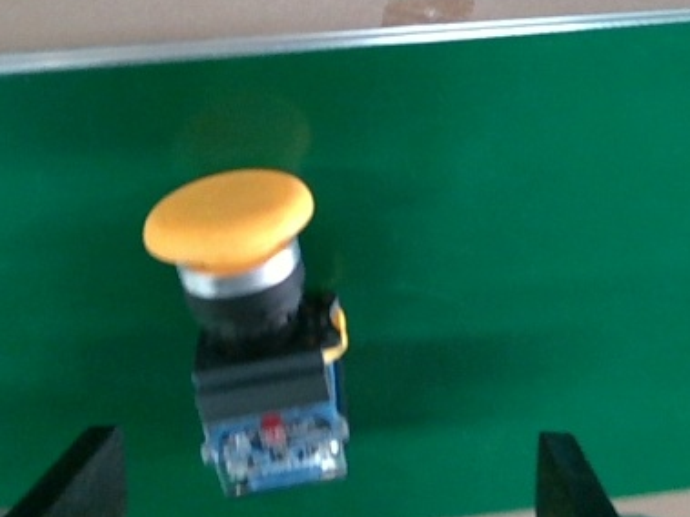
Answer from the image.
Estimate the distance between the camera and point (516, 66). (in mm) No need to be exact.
171
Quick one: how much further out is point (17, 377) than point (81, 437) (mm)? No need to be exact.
50
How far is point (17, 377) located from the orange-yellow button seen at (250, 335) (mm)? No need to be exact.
74
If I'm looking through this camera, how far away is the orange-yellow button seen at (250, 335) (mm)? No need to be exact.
169
